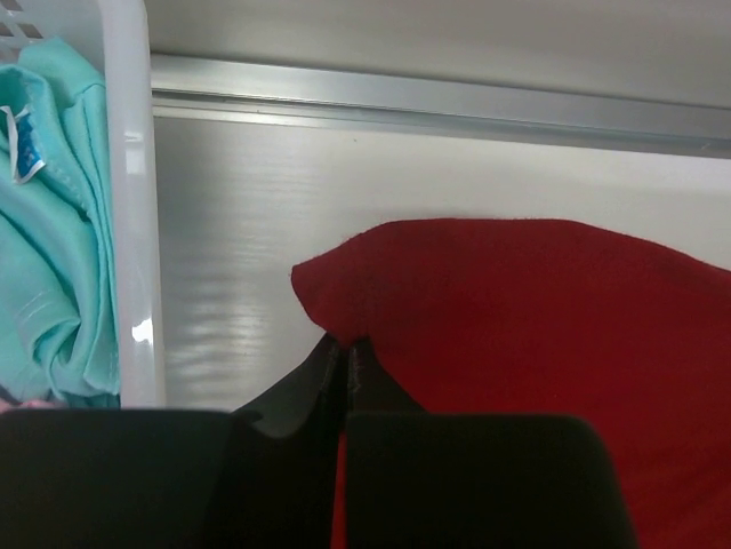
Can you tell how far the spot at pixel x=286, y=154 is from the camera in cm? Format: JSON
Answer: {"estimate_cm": 25.7}
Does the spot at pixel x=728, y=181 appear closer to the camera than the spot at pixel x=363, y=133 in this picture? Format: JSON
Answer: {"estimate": false}
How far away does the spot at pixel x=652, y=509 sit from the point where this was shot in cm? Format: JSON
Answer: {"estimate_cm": 23.7}
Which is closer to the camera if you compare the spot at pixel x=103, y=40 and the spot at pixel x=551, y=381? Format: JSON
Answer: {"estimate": "spot at pixel x=103, y=40"}
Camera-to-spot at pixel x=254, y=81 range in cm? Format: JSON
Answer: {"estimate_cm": 26.6}
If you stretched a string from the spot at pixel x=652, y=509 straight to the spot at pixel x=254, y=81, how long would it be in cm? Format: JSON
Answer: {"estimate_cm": 32.7}
